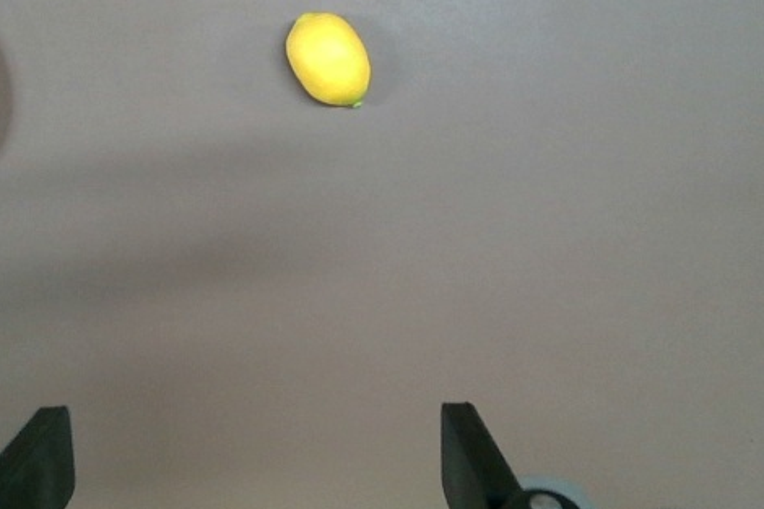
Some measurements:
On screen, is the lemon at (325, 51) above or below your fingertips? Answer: above
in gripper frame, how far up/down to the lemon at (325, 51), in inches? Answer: 5.0 inches up
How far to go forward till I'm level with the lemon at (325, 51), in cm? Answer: 36.8 centimeters
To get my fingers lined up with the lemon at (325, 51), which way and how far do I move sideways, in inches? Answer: 1.4 inches to the right
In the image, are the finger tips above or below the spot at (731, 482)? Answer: above
